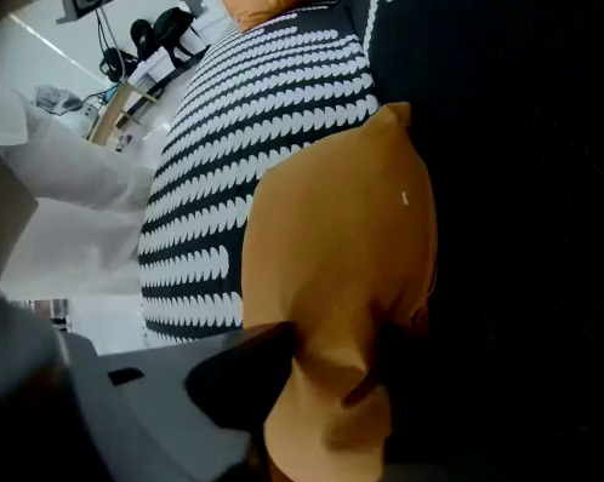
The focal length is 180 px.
### Distance from pixel 246,125 to pixel 205,259?
[a] 23.7 cm
[b] 10.8 cm
a

### please estimate depth for pixel 246,125
[a] 105.2 cm
[b] 56.0 cm
[c] 29.8 cm
[d] 15.8 cm
c

### please estimate depth for pixel 227,275
[a] 12.4 cm
[b] 6.2 cm
[c] 24.8 cm
[d] 3.1 cm
c

### Find the depth of pixel 232,252.
[a] 47.2 cm
[b] 25.2 cm
b

### Pixel 205,259 or pixel 204,101, farther from camera?
[a] pixel 204,101
[b] pixel 205,259
a

### Check whether pixel 294,143 lies at a greater depth than pixel 172,206.
[a] Yes
[b] No
b

### Based on this photo, what's the distance between pixel 204,101 and pixel 172,206?
[a] 9.0 cm
[b] 28.1 cm
[c] 5.1 cm
[d] 15.9 cm
b

### How far would I have to move to get from pixel 232,252 to pixel 294,143 in a straight line?
[a] 17.9 cm
[b] 9.8 cm
[c] 32.6 cm
a

